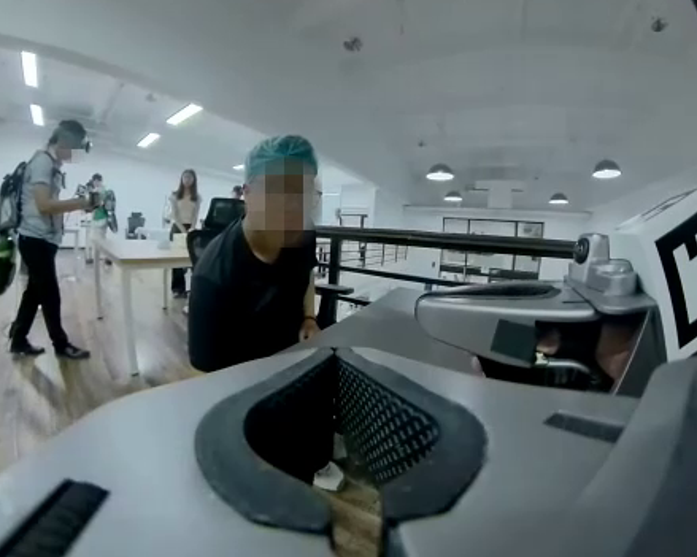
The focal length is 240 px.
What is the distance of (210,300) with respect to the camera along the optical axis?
529 millimetres

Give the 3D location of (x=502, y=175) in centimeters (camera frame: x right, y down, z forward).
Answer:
(409.4, -253.4, 535.3)

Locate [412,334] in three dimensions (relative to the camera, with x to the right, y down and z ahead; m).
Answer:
(0.161, 0.144, 0.615)

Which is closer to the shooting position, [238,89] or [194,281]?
[194,281]

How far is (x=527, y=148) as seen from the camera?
14.088 ft

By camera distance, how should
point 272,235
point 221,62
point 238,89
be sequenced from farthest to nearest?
point 238,89, point 221,62, point 272,235

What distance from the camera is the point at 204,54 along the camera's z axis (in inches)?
55.46

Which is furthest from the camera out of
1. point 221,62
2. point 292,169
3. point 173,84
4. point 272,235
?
point 221,62

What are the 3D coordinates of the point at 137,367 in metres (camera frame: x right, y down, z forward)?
(-1.277, 0.613, 1.182)

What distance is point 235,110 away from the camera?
1989mm

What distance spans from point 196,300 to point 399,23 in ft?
11.69

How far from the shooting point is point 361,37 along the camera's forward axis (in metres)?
2.15

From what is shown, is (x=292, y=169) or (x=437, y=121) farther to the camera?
(x=437, y=121)

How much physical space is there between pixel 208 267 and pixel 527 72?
15.313 feet

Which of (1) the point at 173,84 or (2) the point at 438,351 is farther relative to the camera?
(1) the point at 173,84

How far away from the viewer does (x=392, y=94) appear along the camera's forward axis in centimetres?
332.2

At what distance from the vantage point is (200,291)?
0.52 meters

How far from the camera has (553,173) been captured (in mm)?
4664

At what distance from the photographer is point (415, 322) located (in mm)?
697

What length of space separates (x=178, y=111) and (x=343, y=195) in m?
4.21

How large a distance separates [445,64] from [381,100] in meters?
1.30

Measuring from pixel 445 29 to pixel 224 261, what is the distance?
367.1 cm

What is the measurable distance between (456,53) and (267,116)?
2.78 metres
